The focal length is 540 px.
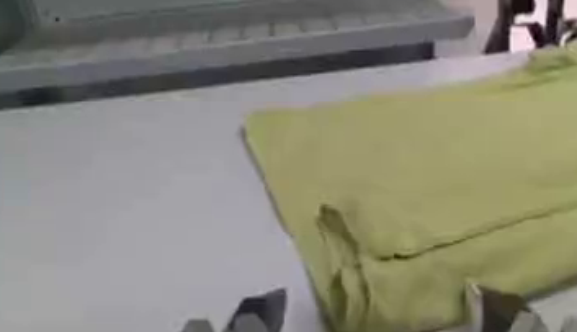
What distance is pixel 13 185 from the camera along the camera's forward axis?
384mm

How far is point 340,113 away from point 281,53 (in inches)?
22.41

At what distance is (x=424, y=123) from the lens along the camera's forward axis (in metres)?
0.393

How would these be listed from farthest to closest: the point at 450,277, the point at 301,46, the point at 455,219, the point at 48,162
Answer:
the point at 301,46 → the point at 48,162 → the point at 455,219 → the point at 450,277

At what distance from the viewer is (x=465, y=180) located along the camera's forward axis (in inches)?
12.22

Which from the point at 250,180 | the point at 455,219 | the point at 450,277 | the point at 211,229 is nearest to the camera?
the point at 450,277

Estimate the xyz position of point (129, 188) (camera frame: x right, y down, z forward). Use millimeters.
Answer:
(-100, 15, 357)

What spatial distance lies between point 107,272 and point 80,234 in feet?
0.154

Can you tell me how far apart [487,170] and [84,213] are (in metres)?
0.244

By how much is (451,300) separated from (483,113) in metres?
0.214

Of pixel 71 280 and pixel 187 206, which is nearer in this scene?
pixel 71 280

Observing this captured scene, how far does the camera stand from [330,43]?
3.170 ft

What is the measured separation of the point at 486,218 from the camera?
0.885 feet

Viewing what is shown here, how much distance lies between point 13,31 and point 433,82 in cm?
104.2

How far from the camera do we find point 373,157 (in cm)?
35.2

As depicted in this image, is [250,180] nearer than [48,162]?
Yes

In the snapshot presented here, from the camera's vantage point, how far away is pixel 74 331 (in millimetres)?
240

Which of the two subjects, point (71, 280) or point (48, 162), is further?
point (48, 162)

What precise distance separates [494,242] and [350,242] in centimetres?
7.0

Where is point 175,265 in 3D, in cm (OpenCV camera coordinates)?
(-5.5, 5.0, 27.5)

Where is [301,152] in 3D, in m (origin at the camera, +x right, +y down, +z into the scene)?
(0.010, -0.009, 0.371)

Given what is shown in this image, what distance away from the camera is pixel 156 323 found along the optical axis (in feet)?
0.780

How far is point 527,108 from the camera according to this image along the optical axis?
396mm
